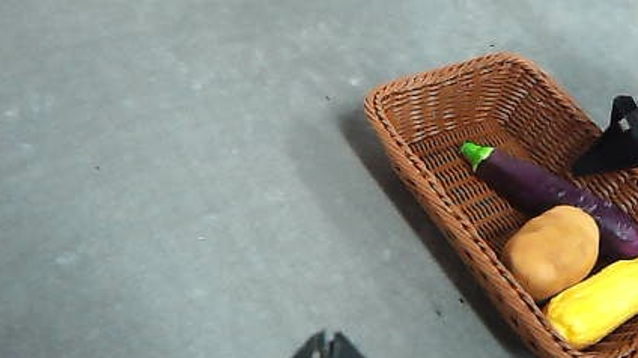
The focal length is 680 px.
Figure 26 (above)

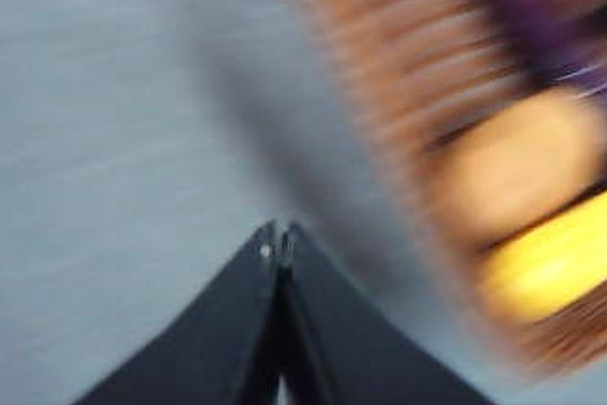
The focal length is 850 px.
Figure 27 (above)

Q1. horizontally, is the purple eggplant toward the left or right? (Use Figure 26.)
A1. Right

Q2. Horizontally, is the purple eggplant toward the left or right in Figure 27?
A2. Right

